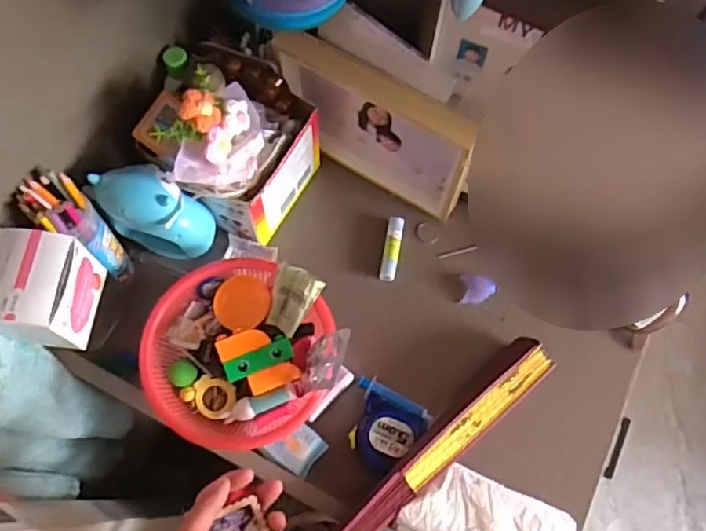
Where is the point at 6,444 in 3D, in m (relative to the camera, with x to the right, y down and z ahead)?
(-0.305, 0.158, 0.535)

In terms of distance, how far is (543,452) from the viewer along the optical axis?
58.8cm

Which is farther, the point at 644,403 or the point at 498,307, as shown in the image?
the point at 644,403

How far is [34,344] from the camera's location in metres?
0.566

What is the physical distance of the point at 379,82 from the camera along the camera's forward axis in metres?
0.565

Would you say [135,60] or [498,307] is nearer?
[135,60]

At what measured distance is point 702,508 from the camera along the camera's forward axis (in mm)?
1163

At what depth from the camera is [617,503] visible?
1141 millimetres

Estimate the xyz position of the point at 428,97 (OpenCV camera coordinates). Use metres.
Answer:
(0.068, -0.152, 0.549)

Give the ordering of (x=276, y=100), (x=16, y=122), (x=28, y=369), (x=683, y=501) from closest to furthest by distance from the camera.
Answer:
(x=16, y=122), (x=28, y=369), (x=276, y=100), (x=683, y=501)

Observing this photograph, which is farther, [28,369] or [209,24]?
[209,24]

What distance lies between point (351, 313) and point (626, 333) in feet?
0.953

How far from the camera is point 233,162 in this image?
1.818ft

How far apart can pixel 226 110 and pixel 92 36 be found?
12.1 cm

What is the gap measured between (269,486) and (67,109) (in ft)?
1.158

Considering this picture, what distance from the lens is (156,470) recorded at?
3.840 feet

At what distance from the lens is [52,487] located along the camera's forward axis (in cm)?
59.3

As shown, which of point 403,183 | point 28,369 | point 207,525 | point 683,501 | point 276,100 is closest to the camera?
point 207,525

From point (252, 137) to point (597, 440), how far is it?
1.475ft

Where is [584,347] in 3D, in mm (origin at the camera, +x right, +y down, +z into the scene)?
(235, 83, 615)

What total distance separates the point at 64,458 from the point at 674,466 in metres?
1.088

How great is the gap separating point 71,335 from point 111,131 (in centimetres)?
19.8

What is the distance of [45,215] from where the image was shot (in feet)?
1.626
